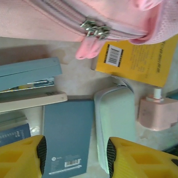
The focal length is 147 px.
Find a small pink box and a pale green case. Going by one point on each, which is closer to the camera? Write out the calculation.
Small pink box: pixel (158, 113), depth ≈ 30.3 cm
Pale green case: pixel (115, 122), depth ≈ 25.8 cm
Compare the depths: 25.8 < 30.3
Answer: pale green case
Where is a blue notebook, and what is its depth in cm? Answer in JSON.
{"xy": [67, 133], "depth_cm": 25.7}
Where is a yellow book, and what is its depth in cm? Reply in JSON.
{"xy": [133, 55], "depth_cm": 29.1}
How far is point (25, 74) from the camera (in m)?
0.187
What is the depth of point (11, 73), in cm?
17.9
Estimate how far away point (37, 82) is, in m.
0.203
